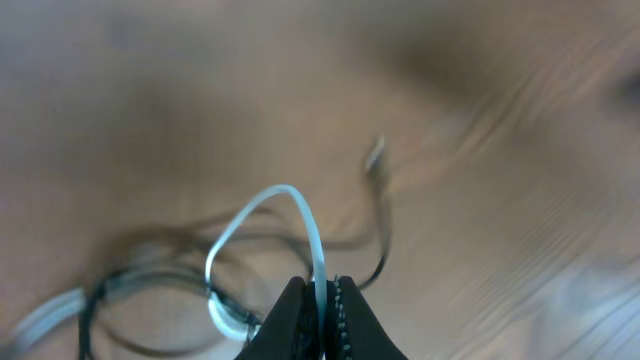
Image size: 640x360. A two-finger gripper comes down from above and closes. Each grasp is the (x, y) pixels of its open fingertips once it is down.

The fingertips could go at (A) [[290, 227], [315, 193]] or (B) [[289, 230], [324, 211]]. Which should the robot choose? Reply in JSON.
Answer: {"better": "B", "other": "slips"}

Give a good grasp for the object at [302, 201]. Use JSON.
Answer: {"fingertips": [[291, 223], [323, 213]]}

